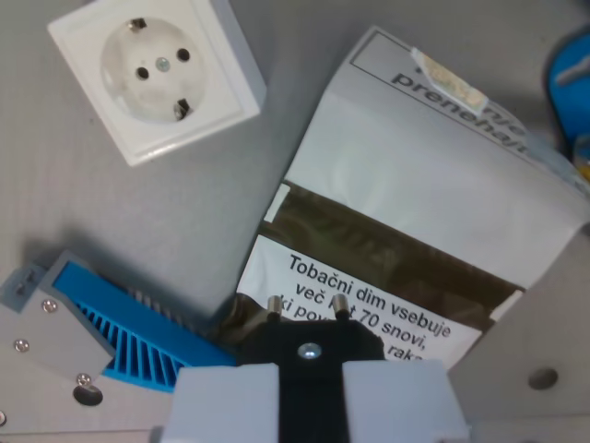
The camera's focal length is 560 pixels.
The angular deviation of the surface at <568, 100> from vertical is 73 degrees.
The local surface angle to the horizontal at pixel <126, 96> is 72 degrees.
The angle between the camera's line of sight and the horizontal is 65 degrees.
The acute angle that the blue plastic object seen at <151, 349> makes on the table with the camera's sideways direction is 38 degrees.
